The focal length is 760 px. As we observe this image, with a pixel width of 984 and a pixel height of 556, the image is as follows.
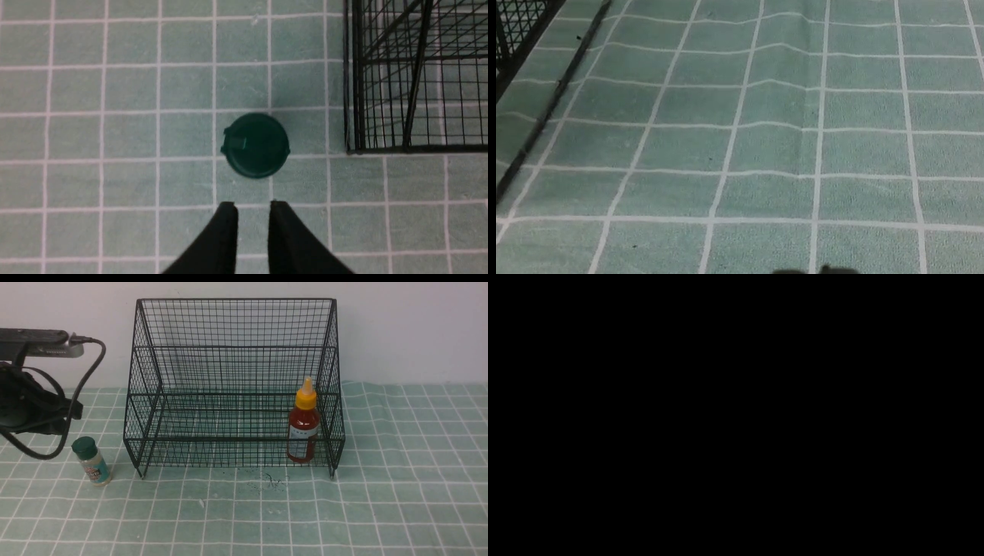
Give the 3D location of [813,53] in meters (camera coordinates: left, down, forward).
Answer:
(-0.047, -0.053, 0.480)

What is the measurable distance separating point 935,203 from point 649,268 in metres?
0.14

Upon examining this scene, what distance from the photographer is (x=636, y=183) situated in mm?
387

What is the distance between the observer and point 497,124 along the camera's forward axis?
1.419 feet

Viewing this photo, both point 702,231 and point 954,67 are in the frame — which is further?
point 954,67

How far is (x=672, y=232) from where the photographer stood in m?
0.36

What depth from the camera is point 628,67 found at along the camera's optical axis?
477 mm

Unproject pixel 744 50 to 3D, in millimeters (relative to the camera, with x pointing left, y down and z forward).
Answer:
(-3, -55, 484)

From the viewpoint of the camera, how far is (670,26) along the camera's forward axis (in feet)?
1.69

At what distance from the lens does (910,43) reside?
48.2cm

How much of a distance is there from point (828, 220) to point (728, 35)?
18.4 centimetres

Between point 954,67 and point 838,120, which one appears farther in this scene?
point 954,67

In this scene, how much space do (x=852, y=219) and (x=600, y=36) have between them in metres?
0.23

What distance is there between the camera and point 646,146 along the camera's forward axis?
412 millimetres

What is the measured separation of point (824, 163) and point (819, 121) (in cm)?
3.7

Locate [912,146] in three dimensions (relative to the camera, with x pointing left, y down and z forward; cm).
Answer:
(-9.1, 0.5, 39.9)

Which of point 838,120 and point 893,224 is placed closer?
point 893,224

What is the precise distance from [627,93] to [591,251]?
0.13 meters

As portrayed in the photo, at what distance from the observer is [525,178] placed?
39.4 cm

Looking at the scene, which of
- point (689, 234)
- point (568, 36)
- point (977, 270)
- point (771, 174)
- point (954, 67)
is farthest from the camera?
point (568, 36)

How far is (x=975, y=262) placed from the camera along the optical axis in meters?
0.33

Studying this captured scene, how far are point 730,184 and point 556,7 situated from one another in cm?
16.0

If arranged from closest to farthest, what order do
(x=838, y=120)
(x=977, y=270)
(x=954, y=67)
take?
(x=977, y=270) < (x=838, y=120) < (x=954, y=67)
